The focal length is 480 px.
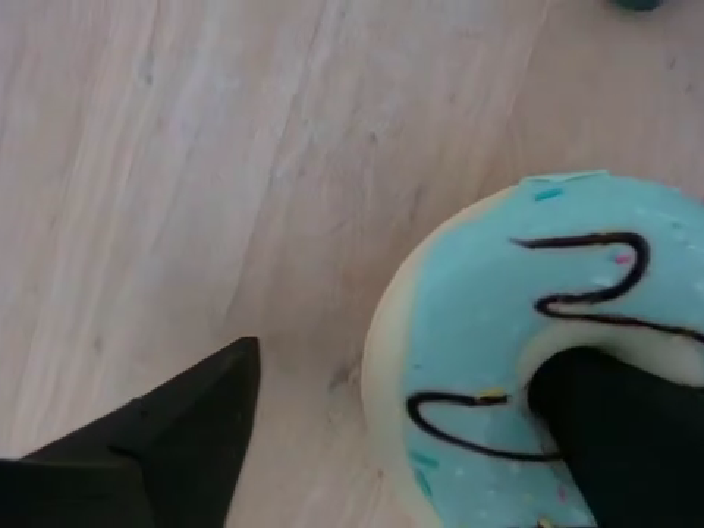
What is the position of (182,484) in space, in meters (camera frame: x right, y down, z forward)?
(-0.025, 0.032, 0.069)

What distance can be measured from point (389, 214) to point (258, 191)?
1.18 inches

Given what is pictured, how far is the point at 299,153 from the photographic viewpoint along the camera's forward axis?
0.347ft

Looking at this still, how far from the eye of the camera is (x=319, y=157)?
0.106 meters

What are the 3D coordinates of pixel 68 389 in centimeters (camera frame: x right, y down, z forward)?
(-7.2, 3.2, 12.0)

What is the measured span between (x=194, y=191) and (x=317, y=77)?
0.038m

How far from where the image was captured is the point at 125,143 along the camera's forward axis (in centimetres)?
10.8

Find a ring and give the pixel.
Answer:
(477, 335)

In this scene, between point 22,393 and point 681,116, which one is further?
point 22,393

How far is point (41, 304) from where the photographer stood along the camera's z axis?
116 millimetres

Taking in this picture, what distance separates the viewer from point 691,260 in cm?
7.6

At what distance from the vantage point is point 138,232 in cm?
11.1

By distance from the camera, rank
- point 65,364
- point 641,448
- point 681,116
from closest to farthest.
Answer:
point 641,448 → point 681,116 → point 65,364

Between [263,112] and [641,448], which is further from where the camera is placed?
[263,112]

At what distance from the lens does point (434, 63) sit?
10.1 centimetres

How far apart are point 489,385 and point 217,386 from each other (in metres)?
0.047

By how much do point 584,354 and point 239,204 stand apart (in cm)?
7.9

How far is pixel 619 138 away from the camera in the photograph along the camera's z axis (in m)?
0.102
